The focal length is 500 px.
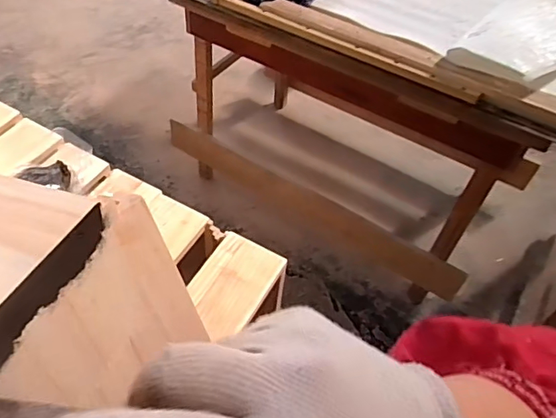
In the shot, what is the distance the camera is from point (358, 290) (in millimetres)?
1635

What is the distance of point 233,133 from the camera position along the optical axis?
2160 mm

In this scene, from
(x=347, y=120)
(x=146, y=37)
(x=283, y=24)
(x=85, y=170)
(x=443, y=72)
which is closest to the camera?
(x=85, y=170)

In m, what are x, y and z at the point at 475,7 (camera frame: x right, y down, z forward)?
(0.473, -0.492, 1.265)

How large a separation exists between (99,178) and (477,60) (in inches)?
30.60

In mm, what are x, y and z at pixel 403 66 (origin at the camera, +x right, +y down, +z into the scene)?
(273, -318, 1145)

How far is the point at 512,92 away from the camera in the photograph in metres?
1.05

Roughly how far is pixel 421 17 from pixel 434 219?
0.78m

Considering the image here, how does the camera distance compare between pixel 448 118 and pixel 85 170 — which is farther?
pixel 448 118

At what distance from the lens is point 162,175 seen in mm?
1902

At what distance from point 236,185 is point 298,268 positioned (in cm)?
35.3

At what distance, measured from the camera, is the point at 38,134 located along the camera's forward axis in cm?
83.2

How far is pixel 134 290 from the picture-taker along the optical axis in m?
0.21

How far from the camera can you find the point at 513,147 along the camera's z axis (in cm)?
106.3

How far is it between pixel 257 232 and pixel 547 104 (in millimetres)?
977

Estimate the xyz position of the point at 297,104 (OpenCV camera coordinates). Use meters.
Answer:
(0.077, -0.452, 2.169)

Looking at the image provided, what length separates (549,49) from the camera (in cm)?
107.9

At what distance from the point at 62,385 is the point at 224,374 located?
69 millimetres

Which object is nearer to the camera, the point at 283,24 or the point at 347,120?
the point at 283,24

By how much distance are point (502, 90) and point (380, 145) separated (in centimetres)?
104.0

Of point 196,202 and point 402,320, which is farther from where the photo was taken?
point 196,202

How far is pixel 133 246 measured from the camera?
0.20 meters

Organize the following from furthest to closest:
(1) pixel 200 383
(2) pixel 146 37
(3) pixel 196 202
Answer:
1. (2) pixel 146 37
2. (3) pixel 196 202
3. (1) pixel 200 383
